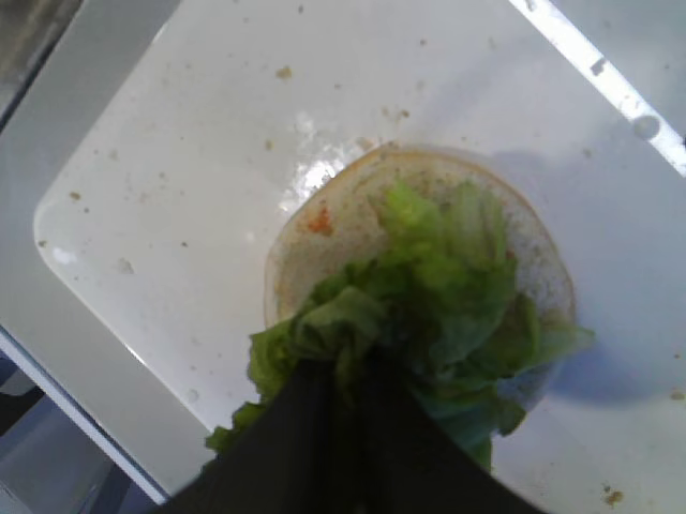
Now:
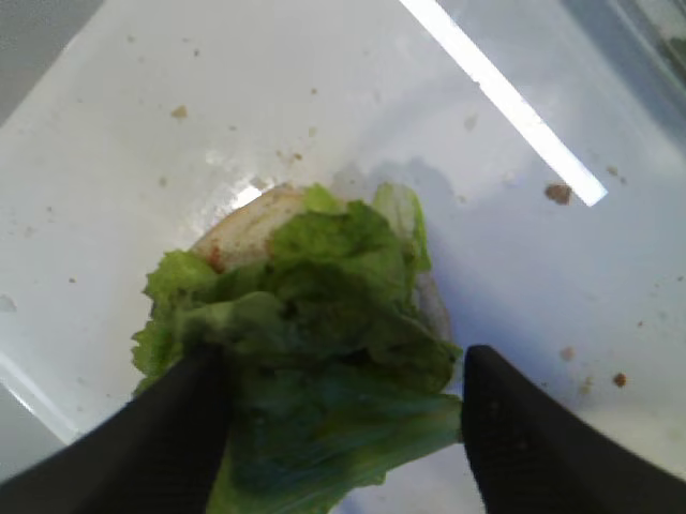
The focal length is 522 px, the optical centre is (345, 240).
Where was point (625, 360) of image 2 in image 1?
out of view
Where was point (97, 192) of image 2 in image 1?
[205, 157]
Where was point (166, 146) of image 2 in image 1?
[271, 108]
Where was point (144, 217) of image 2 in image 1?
[250, 181]
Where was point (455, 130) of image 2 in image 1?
[579, 75]
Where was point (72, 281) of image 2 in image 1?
[184, 245]
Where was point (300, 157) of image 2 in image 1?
[407, 115]
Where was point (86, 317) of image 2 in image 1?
[197, 279]
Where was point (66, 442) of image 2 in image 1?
[181, 397]
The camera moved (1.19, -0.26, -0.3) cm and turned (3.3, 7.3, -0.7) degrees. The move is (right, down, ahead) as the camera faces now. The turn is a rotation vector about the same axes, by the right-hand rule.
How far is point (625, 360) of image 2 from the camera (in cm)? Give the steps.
Same point in image 1: out of view, so can't triangulate
Depth ≈ 15.7 cm
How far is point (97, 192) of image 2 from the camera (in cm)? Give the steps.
Same point in image 1: (205, 157)
Lens distortion: small
Corrected for the turn = (205, 157) rotated by (-3.3, -7.3, 0.7) degrees = (133, 183)
Shift in x = 133 - 97 = 36 px
Pixels from centre = 133 - 345 = -212 px
Depth = (focal length · move right - pixels from centre · move ahead) / shift = (522 · 1.19 - (-212) · (-0.3)) / 36 = (621.18 - 63.6) / 36 = 557.58 / 36 = 15.5 cm
